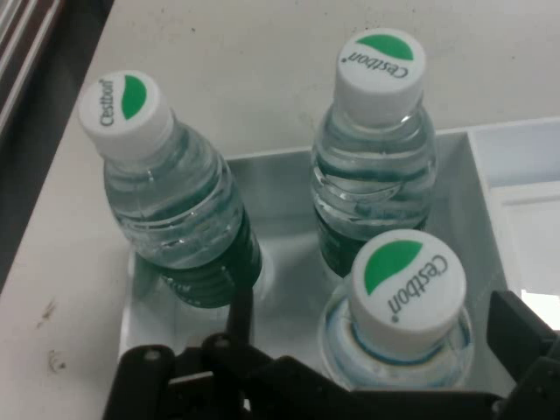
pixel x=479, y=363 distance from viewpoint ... 12.1 inches
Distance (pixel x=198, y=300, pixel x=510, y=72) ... 11.8 inches
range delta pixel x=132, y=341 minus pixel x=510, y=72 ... -5.5 inches
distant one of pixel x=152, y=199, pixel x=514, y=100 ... Pixel x=514, y=100
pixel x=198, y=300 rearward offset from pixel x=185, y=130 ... 3.3 inches
